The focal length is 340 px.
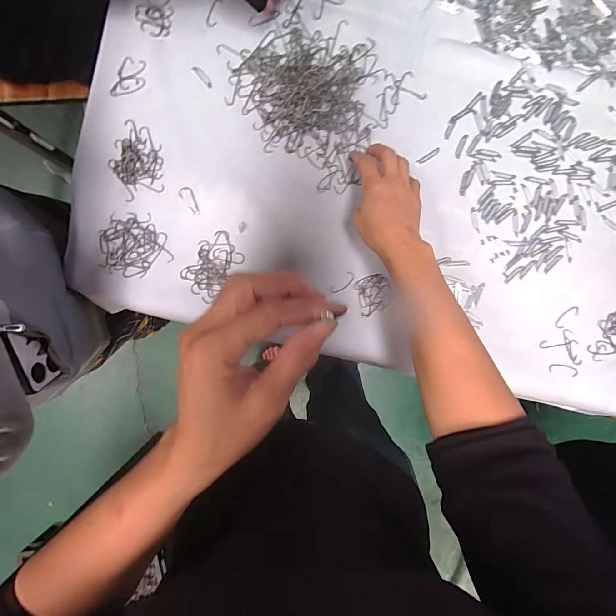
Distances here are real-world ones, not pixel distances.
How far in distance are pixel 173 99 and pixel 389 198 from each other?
30.7 cm

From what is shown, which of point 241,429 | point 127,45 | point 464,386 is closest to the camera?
point 241,429

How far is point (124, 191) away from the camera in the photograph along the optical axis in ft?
1.440

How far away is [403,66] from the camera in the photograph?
1.456ft

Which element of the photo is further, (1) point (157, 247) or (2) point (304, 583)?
(1) point (157, 247)

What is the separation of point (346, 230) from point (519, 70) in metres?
0.294

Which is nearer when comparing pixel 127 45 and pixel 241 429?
pixel 241 429

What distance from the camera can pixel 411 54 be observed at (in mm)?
442

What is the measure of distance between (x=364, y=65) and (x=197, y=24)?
0.717 feet

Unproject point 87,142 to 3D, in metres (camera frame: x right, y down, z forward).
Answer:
(-0.278, -0.208, 0.428)

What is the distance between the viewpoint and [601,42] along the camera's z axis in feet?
1.479

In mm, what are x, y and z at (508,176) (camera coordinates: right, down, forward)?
(259, -171, 455)

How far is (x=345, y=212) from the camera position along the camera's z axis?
17.72 inches

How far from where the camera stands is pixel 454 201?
0.457m

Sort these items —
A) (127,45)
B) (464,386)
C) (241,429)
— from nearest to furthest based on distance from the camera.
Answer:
(241,429), (464,386), (127,45)

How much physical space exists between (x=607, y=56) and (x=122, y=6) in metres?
0.617

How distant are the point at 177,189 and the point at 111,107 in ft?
0.422

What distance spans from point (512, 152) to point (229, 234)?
1.253ft

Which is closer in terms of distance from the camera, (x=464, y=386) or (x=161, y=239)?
(x=464, y=386)

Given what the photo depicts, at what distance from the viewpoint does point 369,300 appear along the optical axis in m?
0.457

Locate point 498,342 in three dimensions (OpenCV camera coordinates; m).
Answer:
(0.252, 0.046, 0.463)

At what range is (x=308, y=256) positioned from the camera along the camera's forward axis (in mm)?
449

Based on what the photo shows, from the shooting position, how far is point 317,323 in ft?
0.617
